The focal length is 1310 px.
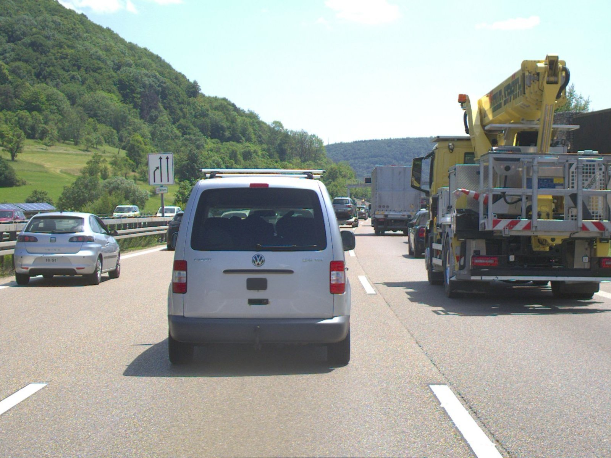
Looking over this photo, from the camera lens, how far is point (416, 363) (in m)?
12.7

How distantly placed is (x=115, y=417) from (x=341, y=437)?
178cm

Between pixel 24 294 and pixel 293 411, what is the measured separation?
13403mm

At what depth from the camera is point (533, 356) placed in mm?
13358

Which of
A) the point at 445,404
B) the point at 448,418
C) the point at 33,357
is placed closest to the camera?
the point at 448,418

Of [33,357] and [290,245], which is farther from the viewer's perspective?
[33,357]

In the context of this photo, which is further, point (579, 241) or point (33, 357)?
point (579, 241)

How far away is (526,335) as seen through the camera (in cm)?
1565

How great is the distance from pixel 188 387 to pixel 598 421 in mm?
3527

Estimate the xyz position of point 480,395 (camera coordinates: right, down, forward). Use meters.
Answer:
(1.41, 1.34, 10.52)

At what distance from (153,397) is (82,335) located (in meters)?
5.08

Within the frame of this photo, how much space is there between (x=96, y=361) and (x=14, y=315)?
5489 millimetres

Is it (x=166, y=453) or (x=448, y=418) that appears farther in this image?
(x=448, y=418)

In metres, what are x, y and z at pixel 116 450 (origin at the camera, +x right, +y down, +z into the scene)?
(-1.18, 1.37, 8.16)

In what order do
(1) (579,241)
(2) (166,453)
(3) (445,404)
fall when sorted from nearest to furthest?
1. (2) (166,453)
2. (3) (445,404)
3. (1) (579,241)

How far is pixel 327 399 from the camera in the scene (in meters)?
10.3

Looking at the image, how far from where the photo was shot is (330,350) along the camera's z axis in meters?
12.4

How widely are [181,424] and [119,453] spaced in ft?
3.74

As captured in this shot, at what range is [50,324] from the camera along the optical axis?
1689cm

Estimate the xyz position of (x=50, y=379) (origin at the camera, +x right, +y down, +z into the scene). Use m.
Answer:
(-2.24, 1.31, 11.53)

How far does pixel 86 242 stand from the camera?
82.0 feet

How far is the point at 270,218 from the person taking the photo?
11.7 metres

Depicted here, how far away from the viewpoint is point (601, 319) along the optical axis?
1782 cm
